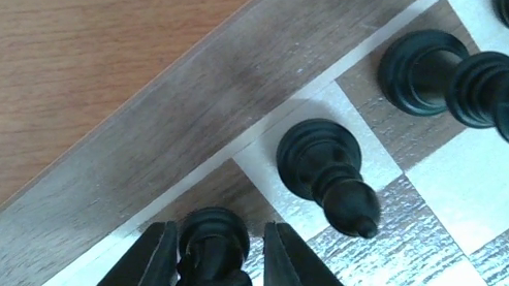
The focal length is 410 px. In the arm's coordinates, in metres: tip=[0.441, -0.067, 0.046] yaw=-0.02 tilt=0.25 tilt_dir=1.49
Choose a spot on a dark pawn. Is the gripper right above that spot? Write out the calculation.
Dark pawn: pixel (318, 156)
Spot straight below the gripper: (222, 247)
Gap right in the image ≈ 0.021 m
Gap up in the image ≈ 0.024 m
Image right, in the arm's axes = (cos(yaw), sin(yaw)) = (cos(-0.02), sin(-0.02)) = (1.000, -0.020)
Image up, in the arm's axes = (-sin(yaw), cos(yaw)) = (0.020, 1.000)
Move = gap right × image right + gap up × image up = 0.021 × (1.000, -0.020) + 0.024 × (0.020, 1.000) = (0.021, 0.024) m
Target = tip + move = (0.441, -0.067) + (0.021, 0.024) = (0.462, -0.043) m
Distance to move = √(0.021² + 0.024²) = 0.032 m
Lined up (within 0.02 m)? 0.032 ≥ 0.02, so no
